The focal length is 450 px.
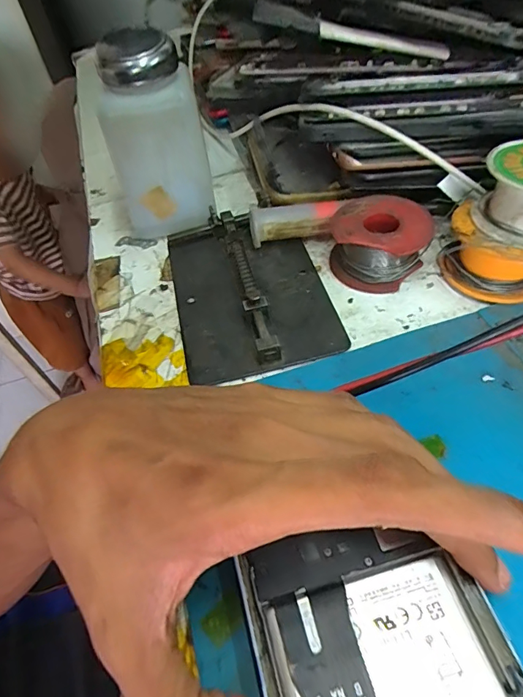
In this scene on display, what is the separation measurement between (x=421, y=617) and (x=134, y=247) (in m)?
0.245

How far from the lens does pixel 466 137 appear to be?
0.822 ft

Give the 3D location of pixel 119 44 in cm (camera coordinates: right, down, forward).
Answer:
(-6.5, -14.0, 20.7)

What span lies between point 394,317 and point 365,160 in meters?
0.094

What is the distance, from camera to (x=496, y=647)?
0.432 ft

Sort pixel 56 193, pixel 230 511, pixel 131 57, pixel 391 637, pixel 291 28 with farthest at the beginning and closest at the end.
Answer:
1. pixel 56 193
2. pixel 291 28
3. pixel 131 57
4. pixel 391 637
5. pixel 230 511

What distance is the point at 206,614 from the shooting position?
0.151 meters

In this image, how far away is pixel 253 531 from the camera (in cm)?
11.1

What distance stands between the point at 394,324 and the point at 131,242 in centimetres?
17.1

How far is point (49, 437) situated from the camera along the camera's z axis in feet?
0.499

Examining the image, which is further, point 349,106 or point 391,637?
point 349,106

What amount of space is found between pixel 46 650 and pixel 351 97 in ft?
1.524

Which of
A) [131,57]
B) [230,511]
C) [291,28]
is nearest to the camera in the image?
[230,511]

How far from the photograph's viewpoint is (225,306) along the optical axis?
0.777 feet

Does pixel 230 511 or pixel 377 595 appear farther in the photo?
pixel 377 595

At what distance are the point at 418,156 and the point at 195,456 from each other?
215 mm

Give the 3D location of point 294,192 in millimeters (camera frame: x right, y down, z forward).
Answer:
(20, -94, 270)

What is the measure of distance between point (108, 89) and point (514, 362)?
0.785 ft

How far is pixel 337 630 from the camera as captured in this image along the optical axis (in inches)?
5.39

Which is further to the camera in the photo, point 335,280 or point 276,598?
point 335,280

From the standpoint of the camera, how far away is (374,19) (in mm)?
252

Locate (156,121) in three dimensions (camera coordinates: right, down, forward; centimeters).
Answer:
(-5.4, -11.6, 23.1)

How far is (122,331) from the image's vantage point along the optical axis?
9.43 inches
